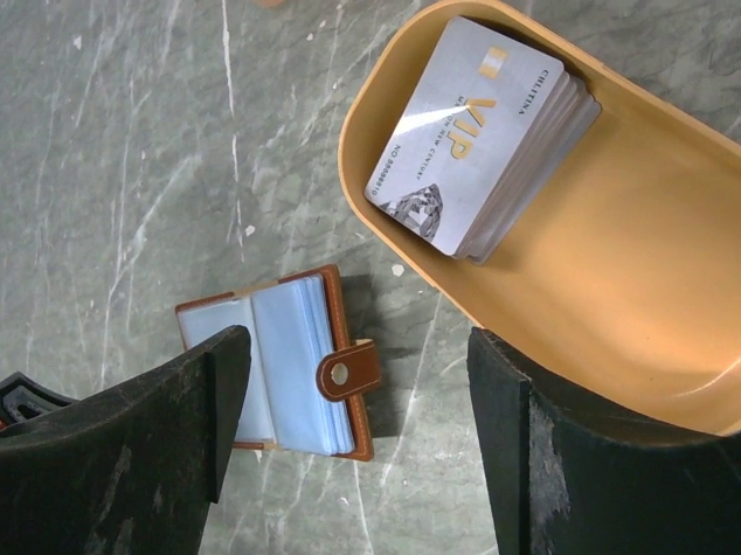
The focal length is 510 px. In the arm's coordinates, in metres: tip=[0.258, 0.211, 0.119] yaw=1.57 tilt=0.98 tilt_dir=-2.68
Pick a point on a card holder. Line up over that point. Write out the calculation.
Card holder: pixel (293, 355)
Going straight down, the gripper lands at: (493, 310)
Gap right in the picture ≈ -0.111 m
Gap up in the picture ≈ -0.030 m
Picture right, in the arm's axes = (cos(yaw), sin(yaw)) = (cos(1.57), sin(1.57)) = (0.001, 1.000)
Picture up, in the arm's axes = (-sin(yaw), cos(yaw)) = (-1.000, 0.001)
Move = gap right * picture right + gap up * picture up = -0.111 * (0.001, 1.000) + (-0.030) * (-1.000, 0.001) = (0.030, -0.111) m
Target = tip + move = (0.258, 0.211) + (0.030, -0.111) = (0.288, 0.100) m
Length of the move = sqrt(0.030^2 + (-0.111)^2) = 0.115 m
Already lined up (within 0.02 m)? 0.115 >= 0.02, so no
